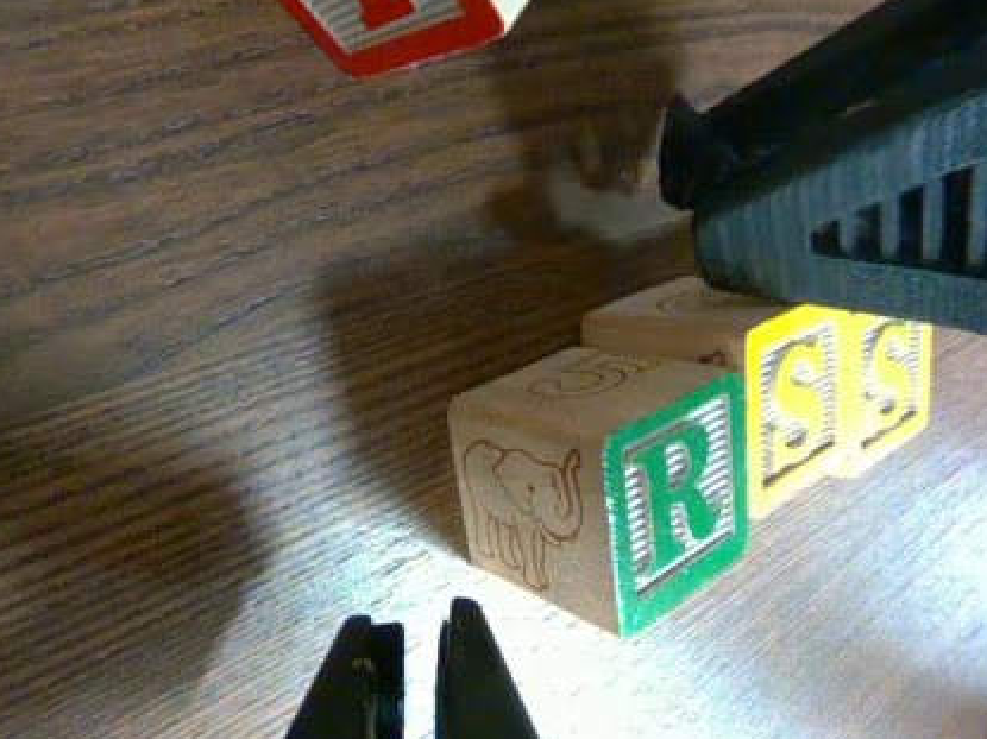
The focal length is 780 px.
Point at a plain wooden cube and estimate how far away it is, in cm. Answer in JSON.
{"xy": [598, 438], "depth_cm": 9.6}
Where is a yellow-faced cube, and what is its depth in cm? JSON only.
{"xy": [890, 345], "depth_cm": 13.4}
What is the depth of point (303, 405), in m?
0.105
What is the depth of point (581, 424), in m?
0.101
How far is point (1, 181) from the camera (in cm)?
8.1
